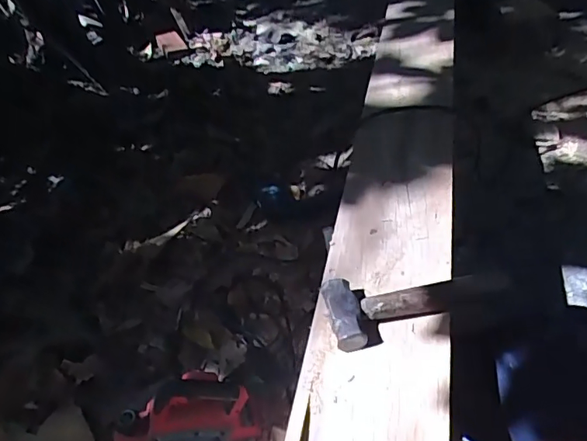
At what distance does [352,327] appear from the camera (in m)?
0.60

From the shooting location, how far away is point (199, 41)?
7.261ft

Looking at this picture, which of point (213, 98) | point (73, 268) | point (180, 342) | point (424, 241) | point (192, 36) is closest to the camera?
point (424, 241)

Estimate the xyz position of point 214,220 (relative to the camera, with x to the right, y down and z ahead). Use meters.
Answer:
(-0.211, -0.001, 1.356)

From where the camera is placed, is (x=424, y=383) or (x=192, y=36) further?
(x=192, y=36)

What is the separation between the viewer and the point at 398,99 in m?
1.03

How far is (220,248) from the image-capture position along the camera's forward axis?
51.32 inches

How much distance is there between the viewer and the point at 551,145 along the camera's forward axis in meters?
1.40

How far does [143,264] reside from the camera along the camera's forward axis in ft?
4.16

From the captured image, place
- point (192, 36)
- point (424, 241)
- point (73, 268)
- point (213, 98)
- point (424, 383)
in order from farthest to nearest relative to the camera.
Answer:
1. point (192, 36)
2. point (213, 98)
3. point (73, 268)
4. point (424, 241)
5. point (424, 383)

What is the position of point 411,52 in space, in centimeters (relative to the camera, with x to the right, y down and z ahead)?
(26.6, -37.8, 113.8)

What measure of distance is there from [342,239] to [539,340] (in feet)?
0.94

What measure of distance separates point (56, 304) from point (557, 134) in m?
1.38

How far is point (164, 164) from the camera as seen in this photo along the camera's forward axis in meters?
1.60

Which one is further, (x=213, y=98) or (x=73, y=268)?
(x=213, y=98)

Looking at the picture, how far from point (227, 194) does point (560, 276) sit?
844 millimetres

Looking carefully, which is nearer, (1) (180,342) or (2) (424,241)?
(2) (424,241)

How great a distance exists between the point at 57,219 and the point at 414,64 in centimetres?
99.5

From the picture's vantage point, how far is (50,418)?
1.00 meters

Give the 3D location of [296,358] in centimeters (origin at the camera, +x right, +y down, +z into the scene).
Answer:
(0.7, 28.8, 105.5)

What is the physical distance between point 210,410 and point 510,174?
946mm

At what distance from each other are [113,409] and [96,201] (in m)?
0.62

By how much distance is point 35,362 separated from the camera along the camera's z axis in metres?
1.06
